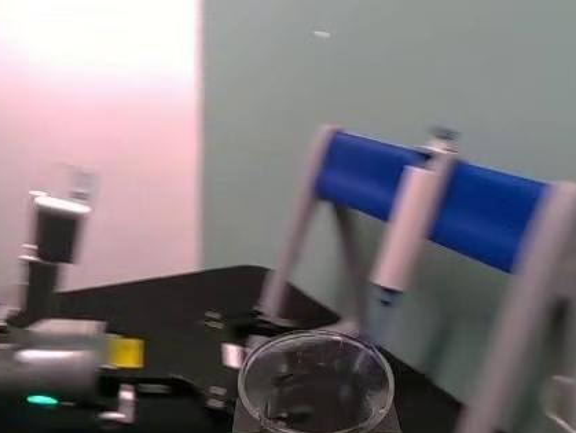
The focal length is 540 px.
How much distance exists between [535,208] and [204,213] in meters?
0.809

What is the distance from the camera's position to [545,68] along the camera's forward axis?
46.2 centimetres

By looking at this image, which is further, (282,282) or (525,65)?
(282,282)

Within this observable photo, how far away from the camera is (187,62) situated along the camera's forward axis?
3.347 feet

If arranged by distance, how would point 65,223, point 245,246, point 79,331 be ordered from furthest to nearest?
1. point 245,246
2. point 79,331
3. point 65,223

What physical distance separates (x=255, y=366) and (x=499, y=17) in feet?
1.469

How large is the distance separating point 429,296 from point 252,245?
40.8 centimetres

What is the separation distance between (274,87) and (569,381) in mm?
580

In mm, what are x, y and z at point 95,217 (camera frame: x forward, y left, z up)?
(1027, 365, -3)

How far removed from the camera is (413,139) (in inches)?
23.65

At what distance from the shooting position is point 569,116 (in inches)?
17.58

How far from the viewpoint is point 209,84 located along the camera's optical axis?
102.4 centimetres

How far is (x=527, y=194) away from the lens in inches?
15.20

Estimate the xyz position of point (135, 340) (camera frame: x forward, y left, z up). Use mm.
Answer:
(384, 109, -89)

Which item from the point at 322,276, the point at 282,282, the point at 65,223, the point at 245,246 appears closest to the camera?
the point at 65,223

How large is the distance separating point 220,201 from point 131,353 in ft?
2.219

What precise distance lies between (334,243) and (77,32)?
56.8 cm

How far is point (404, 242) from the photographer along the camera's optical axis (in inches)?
17.21

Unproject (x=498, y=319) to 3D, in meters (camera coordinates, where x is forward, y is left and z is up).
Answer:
(0.525, -0.206, -0.102)

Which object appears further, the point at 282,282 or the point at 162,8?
the point at 162,8

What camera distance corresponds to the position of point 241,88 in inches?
36.26

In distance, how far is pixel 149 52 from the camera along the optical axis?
982 millimetres

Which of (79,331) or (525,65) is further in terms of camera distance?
(525,65)
